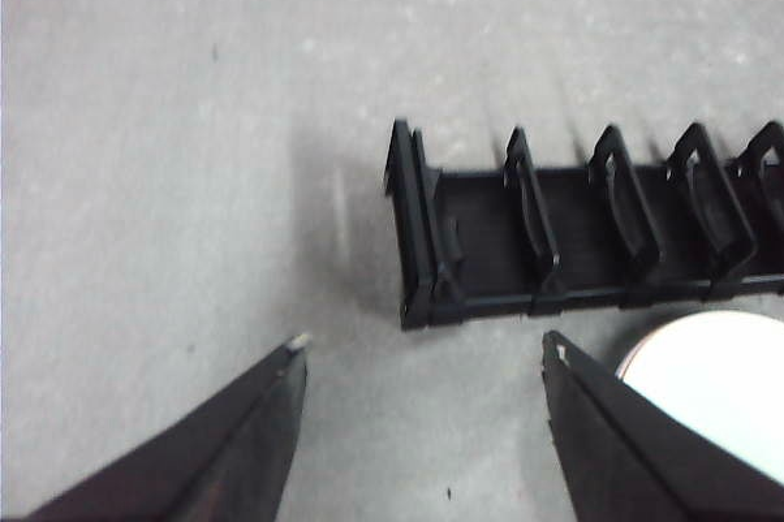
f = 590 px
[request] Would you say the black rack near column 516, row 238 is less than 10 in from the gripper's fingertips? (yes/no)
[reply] no
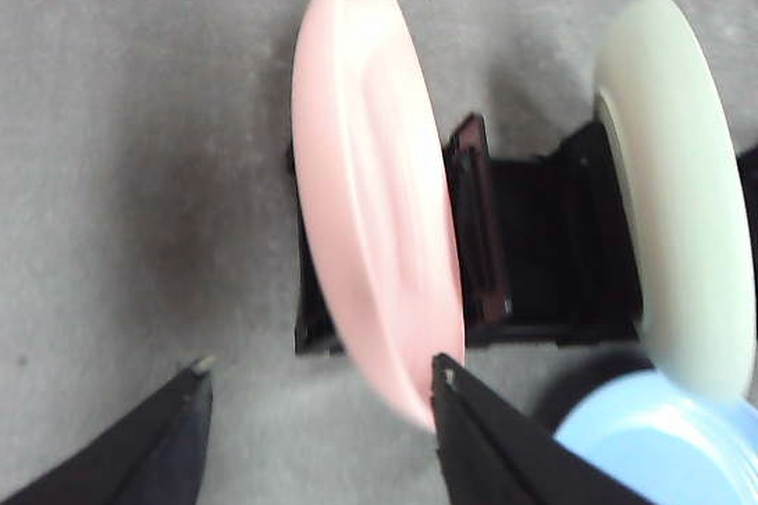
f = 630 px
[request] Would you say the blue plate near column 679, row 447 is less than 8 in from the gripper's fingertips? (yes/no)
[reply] no
